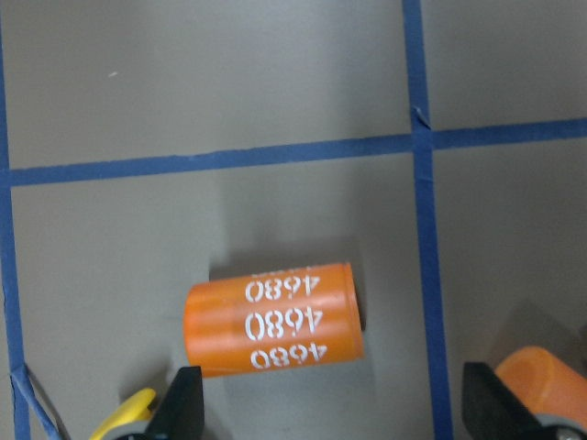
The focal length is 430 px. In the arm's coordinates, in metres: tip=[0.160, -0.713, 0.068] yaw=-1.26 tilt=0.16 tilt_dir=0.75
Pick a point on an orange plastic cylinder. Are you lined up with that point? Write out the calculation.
Orange plastic cylinder: pixel (292, 318)
Where the gripper would land: (329, 353)
Offset right in the image: about -0.016 m
Offset up in the image: about 0.016 m
Image right, in the arm's axes = (cos(yaw), sin(yaw)) = (cos(-1.26), sin(-1.26)) = (0.306, -0.952)
Image up, in the arm's axes = (-sin(yaw), cos(yaw)) = (0.952, 0.306)
Move = offset right * image right + offset up * image up = -0.016 * (0.306, -0.952) + 0.016 * (0.952, 0.306) = (0.010, 0.020) m
New position = tip + move = (0.160, -0.713) + (0.010, 0.020) = (0.170, -0.693) m
Distance to move = sqrt(0.010^2 + 0.020^2) = 0.022 m
Lined up (within 0.02 m)? 0.022 >= 0.02, so no
